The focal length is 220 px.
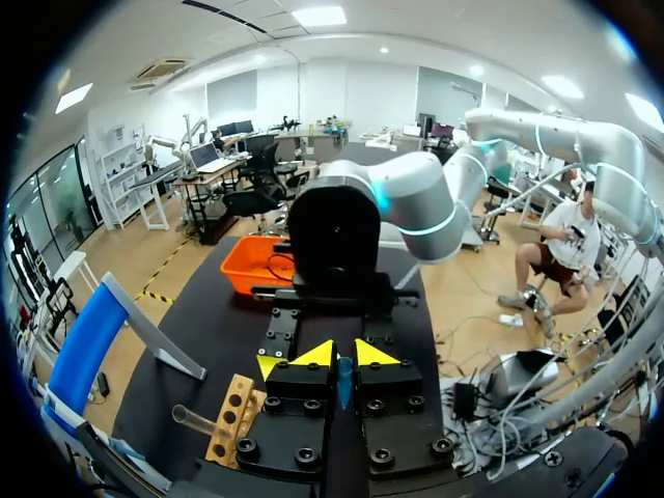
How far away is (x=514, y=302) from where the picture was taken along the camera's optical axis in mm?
1409

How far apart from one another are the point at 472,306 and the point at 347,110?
4.48 metres

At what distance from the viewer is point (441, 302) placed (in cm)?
151.6

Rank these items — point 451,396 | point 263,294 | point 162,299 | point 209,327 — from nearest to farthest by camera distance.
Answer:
point 263,294 → point 209,327 → point 451,396 → point 162,299

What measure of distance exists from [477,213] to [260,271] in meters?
3.15

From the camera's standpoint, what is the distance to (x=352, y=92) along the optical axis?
146.01 inches

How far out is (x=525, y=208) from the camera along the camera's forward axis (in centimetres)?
245.5

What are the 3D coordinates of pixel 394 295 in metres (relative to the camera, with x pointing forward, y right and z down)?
(0.170, 0.041, 0.028)

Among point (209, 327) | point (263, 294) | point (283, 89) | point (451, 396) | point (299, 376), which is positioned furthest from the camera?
point (283, 89)

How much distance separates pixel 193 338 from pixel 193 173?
190.8 cm

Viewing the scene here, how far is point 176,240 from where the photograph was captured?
2083mm

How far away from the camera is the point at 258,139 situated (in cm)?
300.5

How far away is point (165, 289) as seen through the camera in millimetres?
1481

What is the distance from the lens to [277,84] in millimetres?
3643

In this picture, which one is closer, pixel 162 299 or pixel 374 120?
pixel 162 299

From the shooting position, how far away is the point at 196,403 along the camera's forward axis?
0.29 meters

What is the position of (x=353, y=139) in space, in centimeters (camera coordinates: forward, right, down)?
(438.1, 22.5, -267.3)

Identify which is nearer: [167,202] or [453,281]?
[453,281]

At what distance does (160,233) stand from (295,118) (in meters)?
3.73

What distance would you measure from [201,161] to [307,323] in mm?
2130

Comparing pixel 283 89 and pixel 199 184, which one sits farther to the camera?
pixel 283 89

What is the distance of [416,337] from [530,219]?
4179 mm

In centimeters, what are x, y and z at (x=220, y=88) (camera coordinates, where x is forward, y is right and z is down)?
(356.5, -303.9, -424.5)
